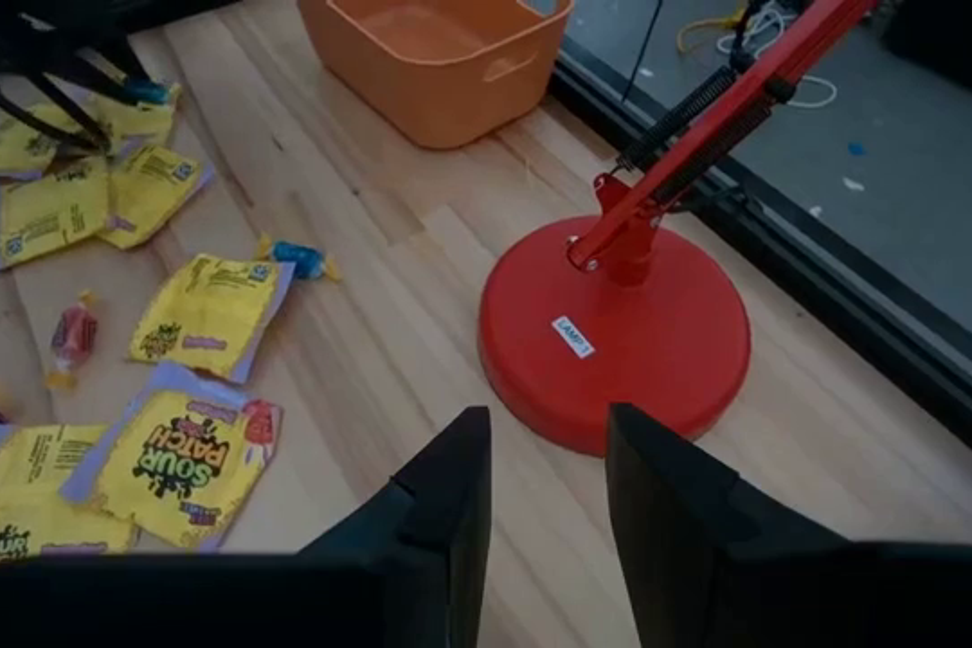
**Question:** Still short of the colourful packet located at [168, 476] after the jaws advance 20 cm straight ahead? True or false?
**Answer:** False

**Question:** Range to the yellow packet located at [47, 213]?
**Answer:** 36.9 cm

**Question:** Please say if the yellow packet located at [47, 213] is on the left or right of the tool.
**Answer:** Left

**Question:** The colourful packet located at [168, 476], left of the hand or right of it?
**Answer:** Left

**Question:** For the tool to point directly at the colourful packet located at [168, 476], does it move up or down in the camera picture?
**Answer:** Down

